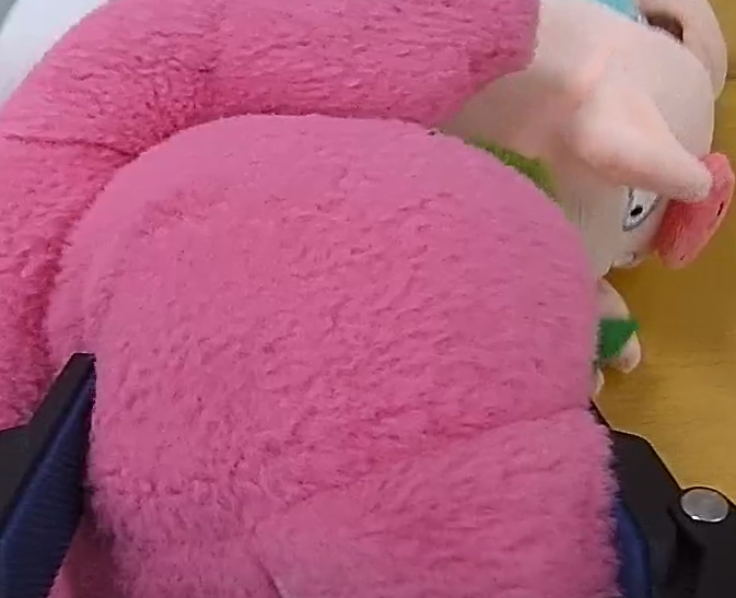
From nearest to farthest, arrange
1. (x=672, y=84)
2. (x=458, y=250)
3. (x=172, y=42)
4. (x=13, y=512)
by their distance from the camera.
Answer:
(x=13, y=512) → (x=458, y=250) → (x=172, y=42) → (x=672, y=84)

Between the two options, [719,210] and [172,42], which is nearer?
[172,42]

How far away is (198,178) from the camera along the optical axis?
0.102m

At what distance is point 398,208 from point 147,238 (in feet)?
0.126

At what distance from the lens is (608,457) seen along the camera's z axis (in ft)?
0.281

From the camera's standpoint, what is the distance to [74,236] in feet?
0.357

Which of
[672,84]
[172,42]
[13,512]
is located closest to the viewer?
[13,512]

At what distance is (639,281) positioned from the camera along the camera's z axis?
244mm

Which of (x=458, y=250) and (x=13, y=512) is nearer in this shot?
(x=13, y=512)

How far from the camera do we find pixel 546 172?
0.173 metres

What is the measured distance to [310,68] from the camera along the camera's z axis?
4.60 inches

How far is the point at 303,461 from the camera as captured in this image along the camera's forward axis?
8.1cm

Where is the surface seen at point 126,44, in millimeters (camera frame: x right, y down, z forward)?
(-47, -49, 119)

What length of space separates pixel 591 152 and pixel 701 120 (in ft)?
0.171

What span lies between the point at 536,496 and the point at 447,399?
1.6 cm

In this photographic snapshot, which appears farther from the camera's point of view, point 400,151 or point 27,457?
point 400,151

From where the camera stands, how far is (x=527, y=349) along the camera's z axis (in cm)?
8.7

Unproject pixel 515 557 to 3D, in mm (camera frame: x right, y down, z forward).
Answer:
(17, 31, 74)

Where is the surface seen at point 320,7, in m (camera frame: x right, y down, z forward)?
(-0.008, -0.054, 0.116)

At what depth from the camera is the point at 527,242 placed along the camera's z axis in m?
0.096

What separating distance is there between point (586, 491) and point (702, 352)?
0.173 meters

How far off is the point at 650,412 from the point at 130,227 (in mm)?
183

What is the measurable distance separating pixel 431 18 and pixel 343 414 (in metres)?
0.076
